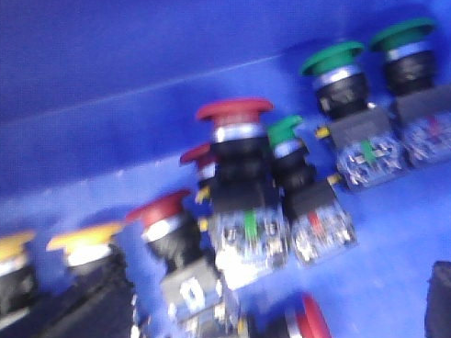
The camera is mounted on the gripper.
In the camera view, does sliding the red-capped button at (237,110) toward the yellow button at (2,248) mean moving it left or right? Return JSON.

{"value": "left"}

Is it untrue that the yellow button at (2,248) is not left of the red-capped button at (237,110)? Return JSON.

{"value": "yes"}

